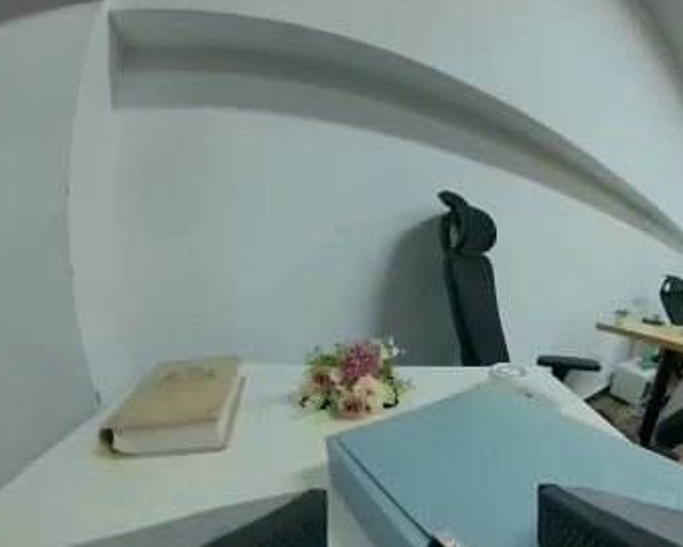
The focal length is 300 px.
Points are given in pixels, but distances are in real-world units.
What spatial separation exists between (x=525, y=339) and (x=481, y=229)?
70.3cm

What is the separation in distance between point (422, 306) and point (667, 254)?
3110 mm

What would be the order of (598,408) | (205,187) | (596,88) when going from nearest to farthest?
(205,187), (596,88), (598,408)

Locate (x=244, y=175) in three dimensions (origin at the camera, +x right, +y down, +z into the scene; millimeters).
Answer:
(-237, -238, 762)

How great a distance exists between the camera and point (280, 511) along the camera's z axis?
0.223 ft

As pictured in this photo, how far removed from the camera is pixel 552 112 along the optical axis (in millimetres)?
932

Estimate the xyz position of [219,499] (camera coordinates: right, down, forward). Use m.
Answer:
(-0.133, 0.211, 0.252)

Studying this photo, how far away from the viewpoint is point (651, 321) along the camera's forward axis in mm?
1106

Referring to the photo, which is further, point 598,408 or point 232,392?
point 598,408

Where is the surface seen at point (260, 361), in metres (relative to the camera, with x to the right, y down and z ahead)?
(-0.222, 0.226, 0.805)

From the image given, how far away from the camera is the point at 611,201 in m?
1.413

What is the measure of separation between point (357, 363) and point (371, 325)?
515 mm

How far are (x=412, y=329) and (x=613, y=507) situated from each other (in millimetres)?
963

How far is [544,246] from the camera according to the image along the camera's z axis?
1203 millimetres

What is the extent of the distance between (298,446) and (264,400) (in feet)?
0.478

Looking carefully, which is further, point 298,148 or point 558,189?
point 558,189

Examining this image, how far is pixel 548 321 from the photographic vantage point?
127.4 cm

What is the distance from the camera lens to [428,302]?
0.992m

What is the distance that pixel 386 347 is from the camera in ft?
1.429

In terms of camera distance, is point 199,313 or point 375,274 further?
point 375,274

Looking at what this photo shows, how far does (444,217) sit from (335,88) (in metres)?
0.475

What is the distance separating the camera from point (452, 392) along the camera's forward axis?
0.460 meters

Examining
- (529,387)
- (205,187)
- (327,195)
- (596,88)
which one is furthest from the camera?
(596,88)
